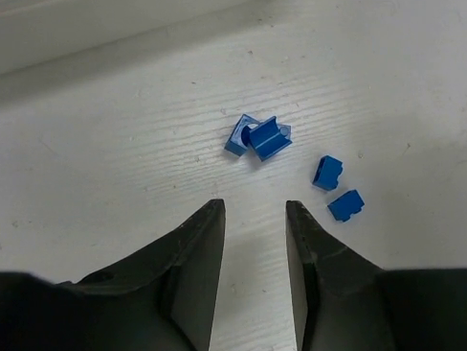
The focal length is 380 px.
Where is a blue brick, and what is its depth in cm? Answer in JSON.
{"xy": [350, 204], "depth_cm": 19.5}
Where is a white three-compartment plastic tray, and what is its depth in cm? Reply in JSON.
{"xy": [37, 12], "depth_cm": 13.2}
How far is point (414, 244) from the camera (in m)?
0.21
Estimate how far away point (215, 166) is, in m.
0.19
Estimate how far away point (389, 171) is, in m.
0.21
